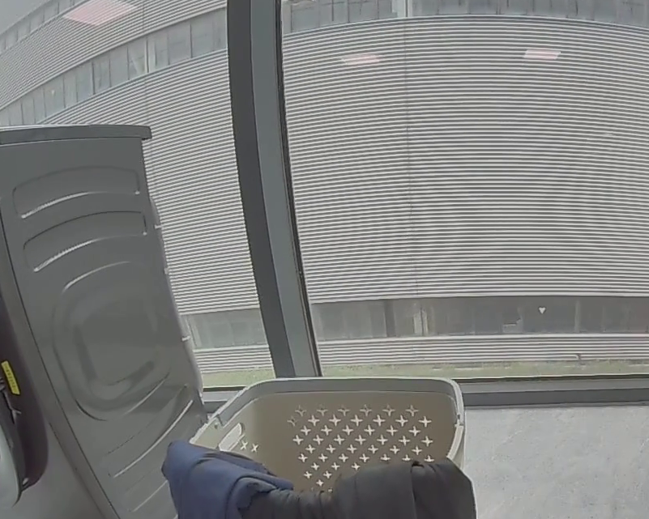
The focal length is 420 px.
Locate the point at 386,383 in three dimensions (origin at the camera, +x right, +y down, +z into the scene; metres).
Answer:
(0.095, 0.196, 0.664)

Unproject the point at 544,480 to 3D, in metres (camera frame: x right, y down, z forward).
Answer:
(0.474, 0.487, 0.764)

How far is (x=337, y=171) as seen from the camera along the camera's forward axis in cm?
124.6

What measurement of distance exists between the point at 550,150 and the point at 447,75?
0.34 meters

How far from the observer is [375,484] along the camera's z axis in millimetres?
407

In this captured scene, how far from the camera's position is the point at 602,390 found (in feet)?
3.36

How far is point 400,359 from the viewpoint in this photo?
4.239ft

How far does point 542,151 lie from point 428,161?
0.31m

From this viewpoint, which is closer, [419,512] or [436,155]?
[419,512]

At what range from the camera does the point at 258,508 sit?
18.38 inches

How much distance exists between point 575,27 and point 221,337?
54.51 inches

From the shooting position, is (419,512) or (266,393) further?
(266,393)

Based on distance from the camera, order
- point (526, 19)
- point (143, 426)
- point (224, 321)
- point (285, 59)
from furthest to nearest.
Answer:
point (224, 321) > point (285, 59) > point (526, 19) > point (143, 426)

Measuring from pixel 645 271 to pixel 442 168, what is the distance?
2.178 ft

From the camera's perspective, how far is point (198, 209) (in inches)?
54.38

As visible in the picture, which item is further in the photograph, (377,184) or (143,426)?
(377,184)

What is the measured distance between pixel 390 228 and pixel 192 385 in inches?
26.02

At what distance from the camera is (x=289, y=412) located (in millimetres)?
734

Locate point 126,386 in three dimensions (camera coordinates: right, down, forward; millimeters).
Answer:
(-389, 215, 806)

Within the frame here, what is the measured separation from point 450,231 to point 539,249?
25.9cm

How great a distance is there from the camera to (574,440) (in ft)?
2.90

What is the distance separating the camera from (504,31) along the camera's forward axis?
104.3 cm

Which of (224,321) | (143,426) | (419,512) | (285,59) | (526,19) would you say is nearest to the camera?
(419,512)
